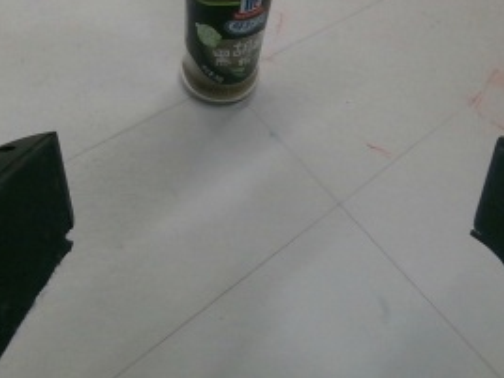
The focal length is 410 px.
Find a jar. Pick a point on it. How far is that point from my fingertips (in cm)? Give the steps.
Where the fingertips would meet: pixel (266, 168), depth ≈ 10.8 cm
Jar: pixel (228, 32), depth ≈ 17.1 cm
Forward = object depth - fingertip depth = 17.1 - 10.8 = 6.3 cm
Right of the fingertips ≈ -1.3 cm
Down from the fingertips ≈ -6.0 cm
Distance = √(forward² + right² + down²) = √(6.3² + (-1.3)² + (-6.0)²) = 8.8 cm
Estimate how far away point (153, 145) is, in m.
0.199
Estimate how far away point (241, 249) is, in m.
0.179
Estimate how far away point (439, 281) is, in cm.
18.4
